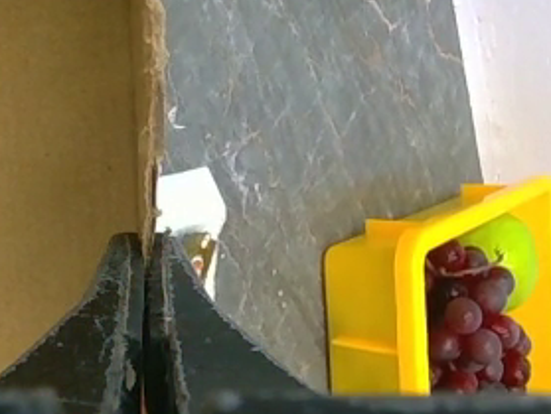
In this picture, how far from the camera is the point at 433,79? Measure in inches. 22.4 inches or so.
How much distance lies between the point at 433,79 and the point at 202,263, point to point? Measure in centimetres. ~29.4 centimetres
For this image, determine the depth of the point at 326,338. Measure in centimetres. About 45.5 centimetres from the camera.
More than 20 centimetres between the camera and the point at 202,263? Yes.
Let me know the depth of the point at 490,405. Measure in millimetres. 36 millimetres.
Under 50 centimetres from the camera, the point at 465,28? No.
